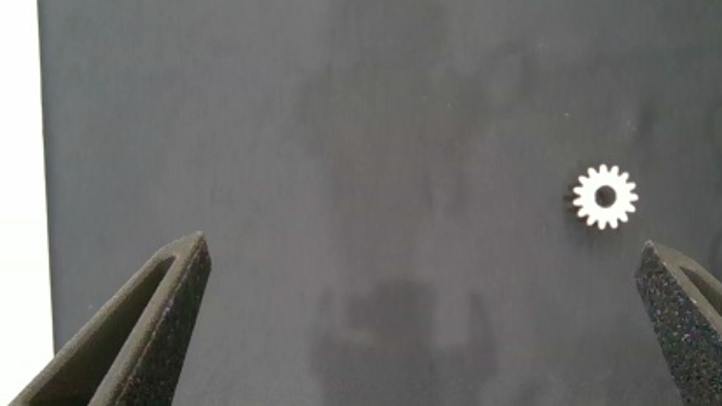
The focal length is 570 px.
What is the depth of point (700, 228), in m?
0.399
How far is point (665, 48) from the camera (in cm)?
40.0
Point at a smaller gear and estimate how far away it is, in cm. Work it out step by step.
Location: (607, 196)
Edge pixels: (576, 196), (637, 196)
Size in pixels = 637 − 576 = 61 px
True size ≈ 4.1 cm
Depth = focal length × true size / size in pixels = 570 × 4.1 / 61 = 38.3 cm
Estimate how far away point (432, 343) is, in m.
0.411
